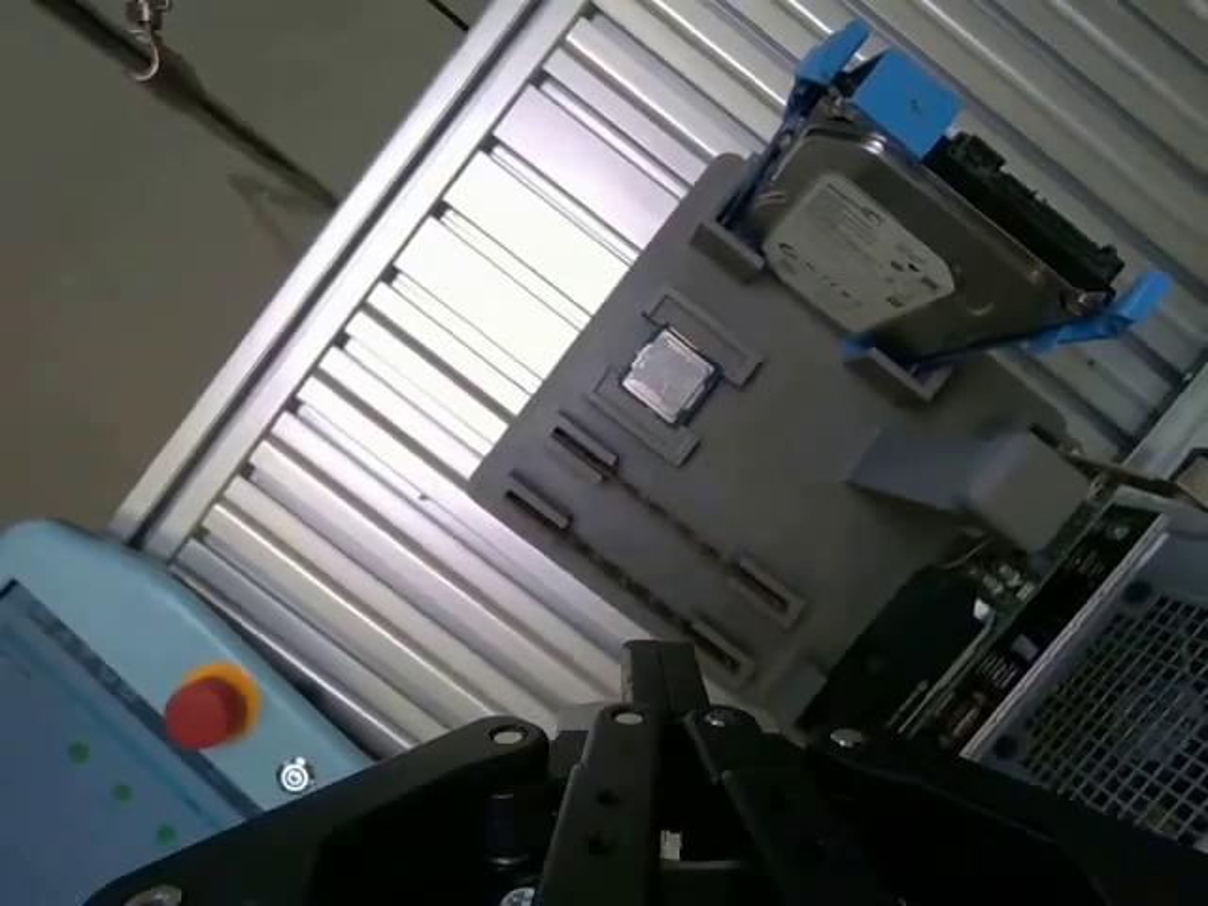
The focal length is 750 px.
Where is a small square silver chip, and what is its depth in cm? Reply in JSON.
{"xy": [665, 376], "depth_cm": 34.4}
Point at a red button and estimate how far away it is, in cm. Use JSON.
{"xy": [206, 701], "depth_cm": 31.8}
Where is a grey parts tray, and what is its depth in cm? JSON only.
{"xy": [791, 491], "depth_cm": 35.9}
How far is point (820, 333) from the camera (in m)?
0.353
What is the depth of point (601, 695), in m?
0.371
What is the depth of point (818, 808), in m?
0.085
